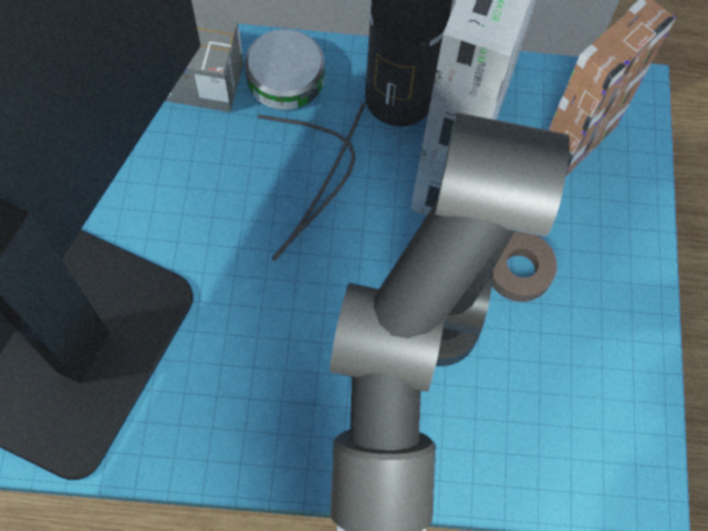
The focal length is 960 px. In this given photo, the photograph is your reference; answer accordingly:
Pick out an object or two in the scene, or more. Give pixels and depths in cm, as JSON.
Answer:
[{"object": "can", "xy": [284, 69], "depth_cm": 102.0}, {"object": "box", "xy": [469, 79], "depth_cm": 75.7}]

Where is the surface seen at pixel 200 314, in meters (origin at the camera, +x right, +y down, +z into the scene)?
(-0.151, 0.049, 0.951)

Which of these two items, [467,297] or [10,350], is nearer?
[467,297]

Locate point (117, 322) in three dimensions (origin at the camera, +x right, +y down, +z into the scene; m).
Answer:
(-0.228, 0.055, 0.935)

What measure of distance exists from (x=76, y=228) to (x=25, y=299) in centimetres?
11.1

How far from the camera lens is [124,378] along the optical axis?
0.914 metres

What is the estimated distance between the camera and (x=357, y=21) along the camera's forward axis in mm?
1485

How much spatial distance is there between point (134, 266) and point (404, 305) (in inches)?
17.27

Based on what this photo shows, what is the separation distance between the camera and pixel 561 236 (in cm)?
99.4

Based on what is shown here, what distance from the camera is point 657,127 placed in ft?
3.434

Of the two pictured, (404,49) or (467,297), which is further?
(404,49)

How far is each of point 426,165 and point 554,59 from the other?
0.272m

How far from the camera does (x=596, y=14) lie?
1415mm

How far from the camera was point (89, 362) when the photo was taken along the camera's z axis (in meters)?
0.910

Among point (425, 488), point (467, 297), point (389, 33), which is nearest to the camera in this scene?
point (425, 488)

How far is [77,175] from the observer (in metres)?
0.786

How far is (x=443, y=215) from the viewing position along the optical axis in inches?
22.16

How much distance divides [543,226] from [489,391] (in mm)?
411
